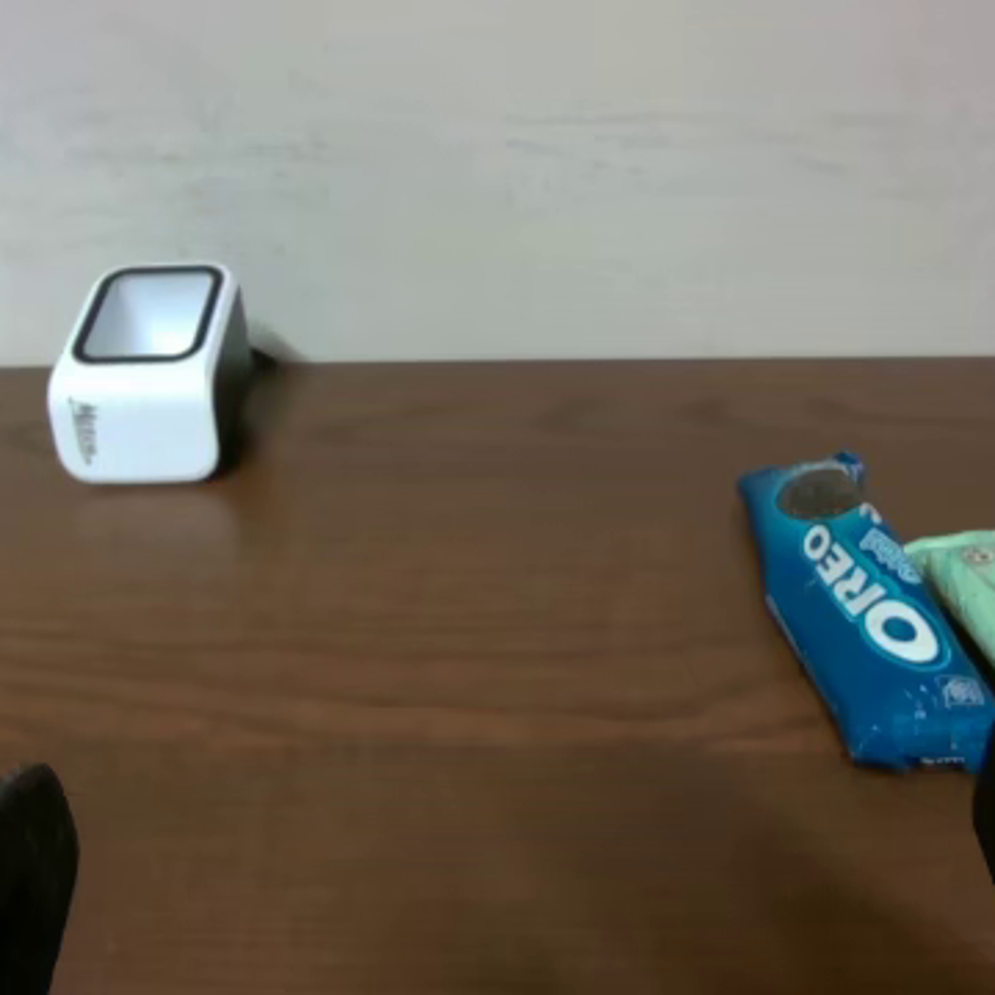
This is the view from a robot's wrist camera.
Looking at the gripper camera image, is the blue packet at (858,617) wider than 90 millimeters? nope
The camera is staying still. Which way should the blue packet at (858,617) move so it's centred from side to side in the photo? left
